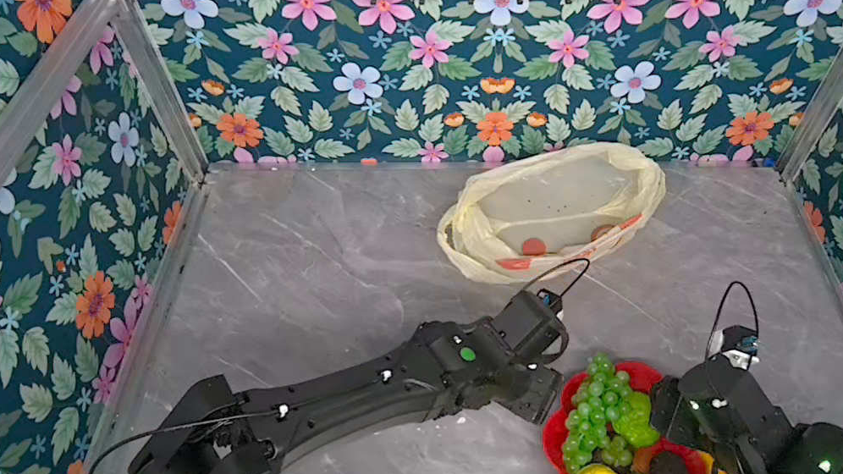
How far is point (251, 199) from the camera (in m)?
1.19
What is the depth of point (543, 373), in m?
0.73
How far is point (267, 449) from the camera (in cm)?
44.5
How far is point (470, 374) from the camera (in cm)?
57.1
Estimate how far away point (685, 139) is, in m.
1.23
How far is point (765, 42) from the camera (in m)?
1.06
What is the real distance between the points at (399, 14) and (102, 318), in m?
0.68
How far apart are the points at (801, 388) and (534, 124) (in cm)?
63.3
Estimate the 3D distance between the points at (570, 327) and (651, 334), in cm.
13.2
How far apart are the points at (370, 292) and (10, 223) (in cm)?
51.0
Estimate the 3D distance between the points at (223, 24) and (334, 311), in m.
0.51
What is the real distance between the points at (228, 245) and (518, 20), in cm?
64.1
